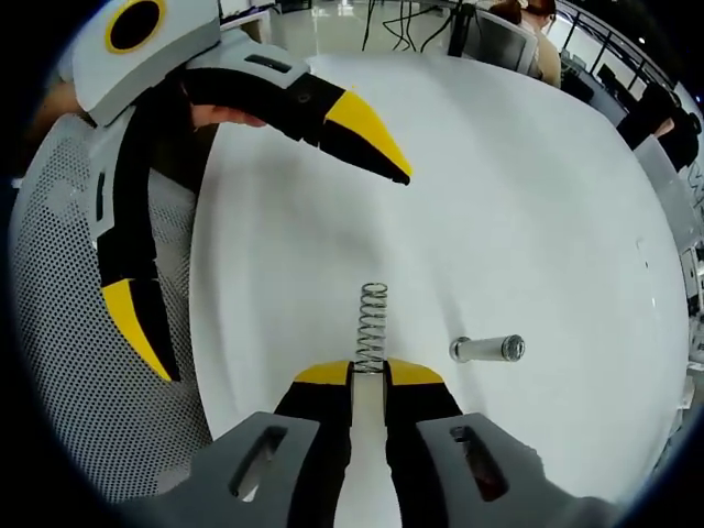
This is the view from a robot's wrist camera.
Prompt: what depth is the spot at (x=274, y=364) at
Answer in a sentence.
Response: Measured from the camera, the spot at (x=274, y=364) is 13 cm away.

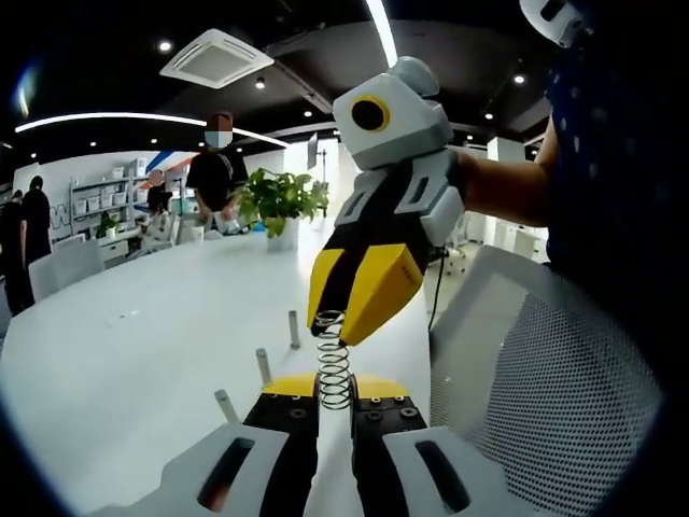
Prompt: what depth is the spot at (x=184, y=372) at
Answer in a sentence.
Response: Measured from the camera, the spot at (x=184, y=372) is 23 cm away.

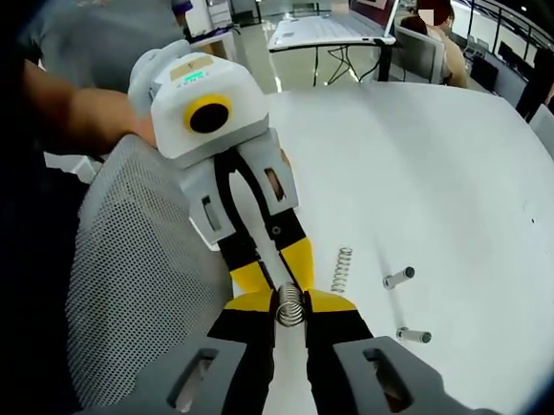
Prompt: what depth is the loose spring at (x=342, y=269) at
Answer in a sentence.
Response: Measured from the camera, the loose spring at (x=342, y=269) is 22 cm away.

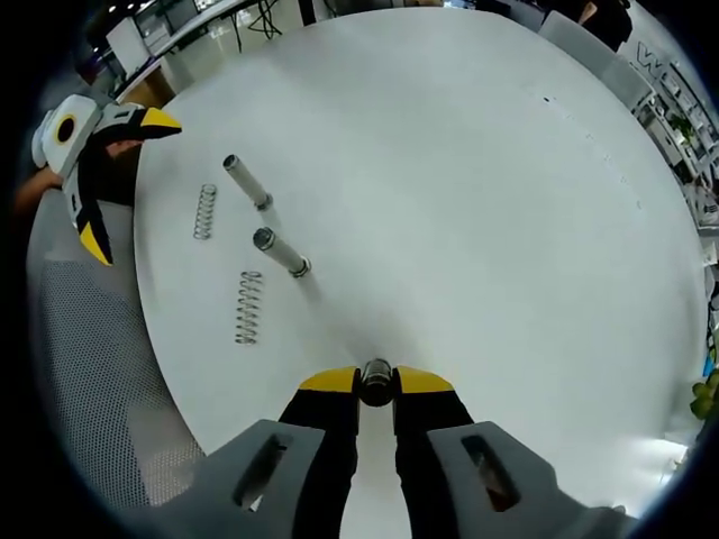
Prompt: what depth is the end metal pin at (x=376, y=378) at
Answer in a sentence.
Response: Measured from the camera, the end metal pin at (x=376, y=378) is 10 cm away.

